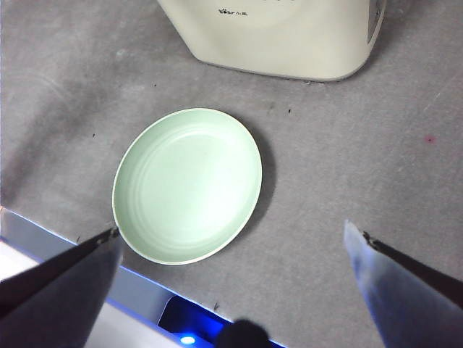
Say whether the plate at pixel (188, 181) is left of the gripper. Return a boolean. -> True
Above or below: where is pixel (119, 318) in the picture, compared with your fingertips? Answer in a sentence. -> In the picture, pixel (119, 318) is below the fingertips.
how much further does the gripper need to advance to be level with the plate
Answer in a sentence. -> The axial distance from the jaws to the plate is 268 mm.
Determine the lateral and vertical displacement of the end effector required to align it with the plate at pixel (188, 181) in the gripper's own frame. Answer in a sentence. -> To center the plate at pixel (188, 181) on the tool axis, the gripper moves 62 mm left and 88 mm down.
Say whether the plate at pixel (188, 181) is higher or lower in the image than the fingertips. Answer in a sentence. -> The plate at pixel (188, 181) is higher in the image.
